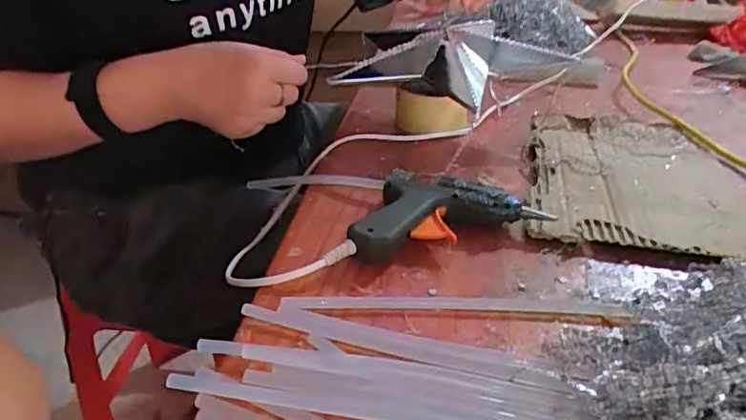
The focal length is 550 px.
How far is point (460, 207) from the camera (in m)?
0.429
